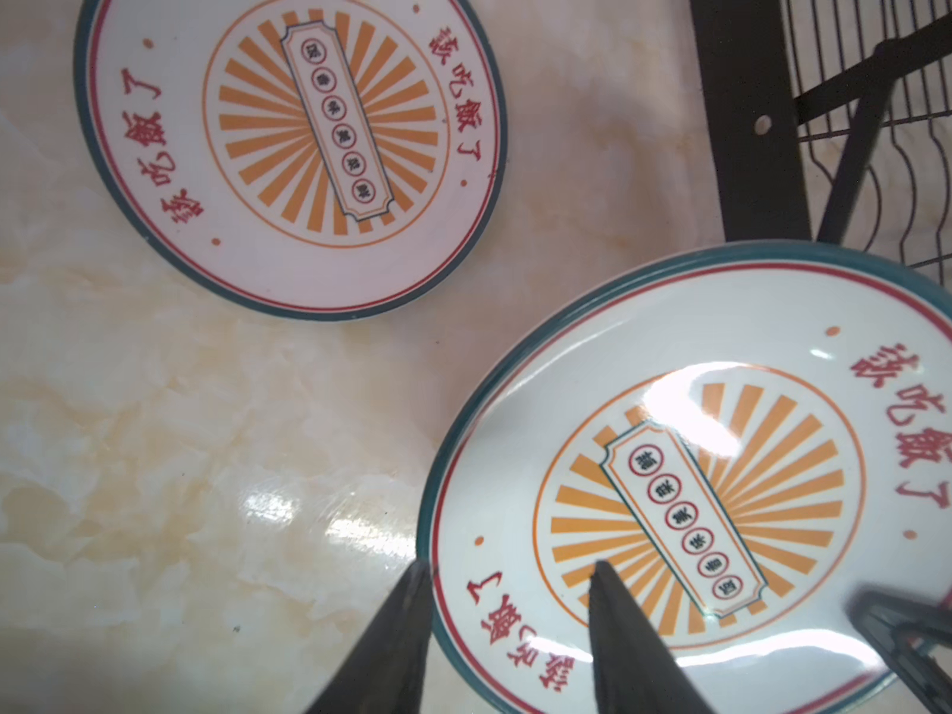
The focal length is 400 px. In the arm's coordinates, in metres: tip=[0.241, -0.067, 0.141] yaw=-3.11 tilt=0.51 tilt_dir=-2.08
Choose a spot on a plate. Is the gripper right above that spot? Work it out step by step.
Plate: pixel (294, 130)
Going straight down, the gripper lands at: (480, 522)
Error right in the picture ≈ -0.070 m
Error up in the picture ≈ 0.150 m
Picture right, in the arm's axes = (cos(yaw), sin(yaw)) = (cos(-3.11), sin(-3.11)) = (-1.000, -0.032)
Picture up, in the arm's axes = (-sin(yaw), cos(yaw)) = (0.032, -1.000)
Move = error right * picture right + error up * picture up = -0.070 * (-1.000, -0.032) + 0.150 * (0.032, -1.000) = (0.075, -0.148) m
Goal = tip + move = (0.241, -0.067) + (0.075, -0.148) = (0.316, -0.215) m
Distance to move = sqrt(0.075^2 + (-0.148)^2) = 0.166 m
Lined up (within 0.02 m)? 0.166 >= 0.02, so no
